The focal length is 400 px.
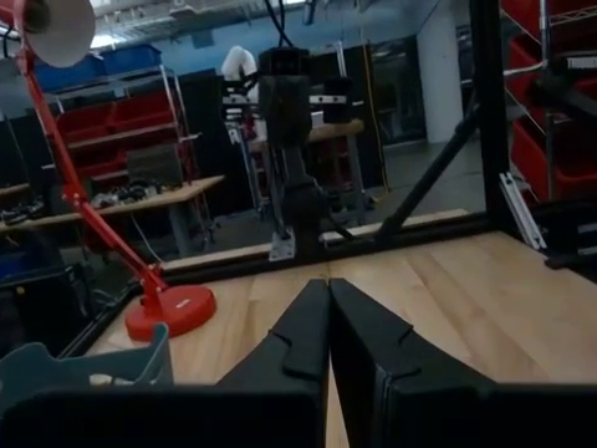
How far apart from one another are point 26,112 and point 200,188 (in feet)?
7.615

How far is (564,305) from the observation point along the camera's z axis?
496 mm

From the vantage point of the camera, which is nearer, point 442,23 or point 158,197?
point 158,197

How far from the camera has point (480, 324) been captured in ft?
1.603

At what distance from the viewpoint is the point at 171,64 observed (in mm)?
4197

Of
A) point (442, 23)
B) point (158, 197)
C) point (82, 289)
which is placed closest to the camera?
point (82, 289)

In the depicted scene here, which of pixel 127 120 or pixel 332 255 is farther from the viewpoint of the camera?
pixel 127 120

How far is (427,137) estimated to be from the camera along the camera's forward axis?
486.3 centimetres

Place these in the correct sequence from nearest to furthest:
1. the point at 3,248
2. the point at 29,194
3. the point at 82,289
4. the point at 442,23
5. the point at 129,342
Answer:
the point at 129,342 < the point at 82,289 < the point at 3,248 < the point at 29,194 < the point at 442,23

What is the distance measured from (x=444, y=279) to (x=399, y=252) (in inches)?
5.87

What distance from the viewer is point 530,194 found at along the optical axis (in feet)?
5.819

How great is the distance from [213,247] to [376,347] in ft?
12.268

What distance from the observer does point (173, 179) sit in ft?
10.532

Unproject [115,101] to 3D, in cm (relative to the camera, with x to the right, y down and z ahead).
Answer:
(-166.6, -111.2, 359.0)

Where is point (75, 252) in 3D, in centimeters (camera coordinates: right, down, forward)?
(-211.6, 26.5, 372.2)

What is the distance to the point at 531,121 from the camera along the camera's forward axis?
1706mm

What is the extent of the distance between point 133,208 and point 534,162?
2.224m

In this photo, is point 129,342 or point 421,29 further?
point 421,29

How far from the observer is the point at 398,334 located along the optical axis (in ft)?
0.239

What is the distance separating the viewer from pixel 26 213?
2.913 m

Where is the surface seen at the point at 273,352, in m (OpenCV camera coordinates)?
(-0.004, 0.021, 0.066)

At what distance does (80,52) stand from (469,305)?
26.72 inches

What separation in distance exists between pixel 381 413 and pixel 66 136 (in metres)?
4.122
